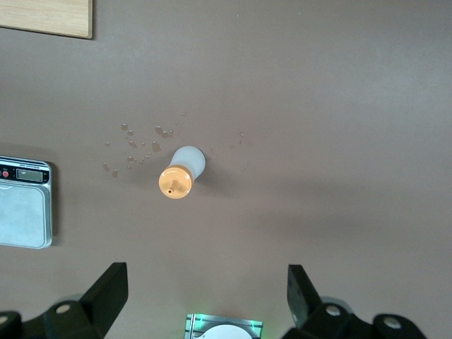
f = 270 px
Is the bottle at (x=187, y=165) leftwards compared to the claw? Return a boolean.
true
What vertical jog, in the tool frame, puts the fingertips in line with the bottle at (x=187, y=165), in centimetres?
up 3.2 cm
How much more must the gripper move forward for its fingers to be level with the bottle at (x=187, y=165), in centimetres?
31.7 cm
